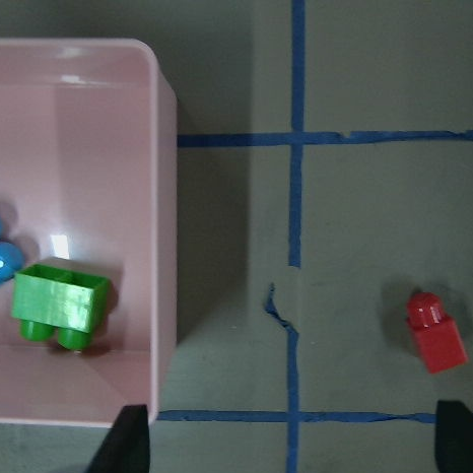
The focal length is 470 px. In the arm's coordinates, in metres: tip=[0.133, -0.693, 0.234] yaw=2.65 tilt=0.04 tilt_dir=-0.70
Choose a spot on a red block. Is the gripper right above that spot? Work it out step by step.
Red block: pixel (433, 329)
Spot straight below the gripper: (281, 284)
Gap right in the picture ~ 0.117 m
Gap up in the picture ~ -0.032 m
Picture right, in the arm's axes = (cos(yaw), sin(yaw)) = (cos(2.65), sin(2.65)) = (-0.882, 0.472)
Picture up, in the arm's axes = (-sin(yaw), cos(yaw)) = (-0.472, -0.882)
Move = gap right * picture right + gap up * picture up = 0.117 * (-0.882, 0.472) + (-0.032) * (-0.472, -0.882) = (-0.088, 0.083) m
New position = tip + move = (0.133, -0.693) + (-0.088, 0.083) = (0.045, -0.610) m
Length of the move = sqrt((-0.088)**2 + 0.083**2) = 0.121 m
Lined up (within 0.02 m)? 0.121 >= 0.02, so no
